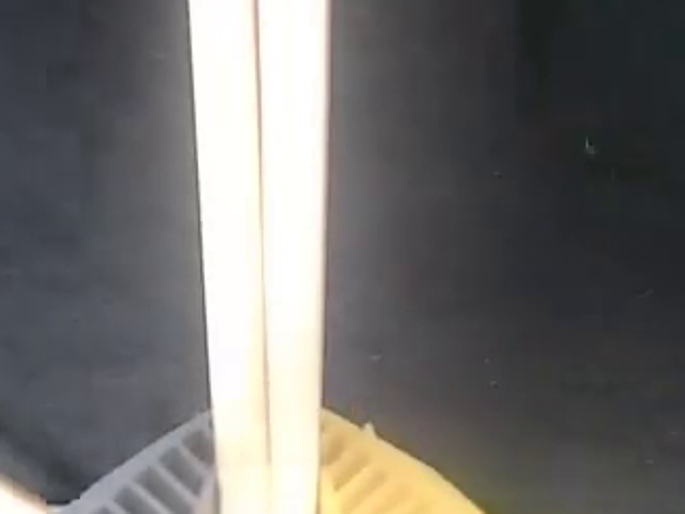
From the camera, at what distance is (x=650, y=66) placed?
15.3cm

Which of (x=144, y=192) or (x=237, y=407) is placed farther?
(x=144, y=192)

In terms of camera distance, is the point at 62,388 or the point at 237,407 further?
the point at 62,388

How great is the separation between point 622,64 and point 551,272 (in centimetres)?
3.7

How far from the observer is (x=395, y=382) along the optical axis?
17.4 cm

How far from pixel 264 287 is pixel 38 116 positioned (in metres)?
0.07

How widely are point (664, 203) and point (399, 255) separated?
4.5 centimetres

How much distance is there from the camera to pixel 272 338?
0.12 m

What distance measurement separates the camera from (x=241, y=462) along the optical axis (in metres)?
0.12

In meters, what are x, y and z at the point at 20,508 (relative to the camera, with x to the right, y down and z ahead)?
(-0.062, 0.049, 0.186)

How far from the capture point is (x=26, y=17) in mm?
157

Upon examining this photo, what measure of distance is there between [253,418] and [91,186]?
0.07 meters

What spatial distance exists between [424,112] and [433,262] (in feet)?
0.09

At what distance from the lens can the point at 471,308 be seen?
16.8 cm

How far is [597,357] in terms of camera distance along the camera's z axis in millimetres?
170

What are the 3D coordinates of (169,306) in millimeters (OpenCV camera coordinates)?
(-31, 9, 171)

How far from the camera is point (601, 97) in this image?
155 mm

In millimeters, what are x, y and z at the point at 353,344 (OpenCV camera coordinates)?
(2, 16, 172)

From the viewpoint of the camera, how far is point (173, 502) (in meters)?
0.11

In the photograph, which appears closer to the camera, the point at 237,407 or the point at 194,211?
the point at 237,407

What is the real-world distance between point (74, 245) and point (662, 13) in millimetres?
105
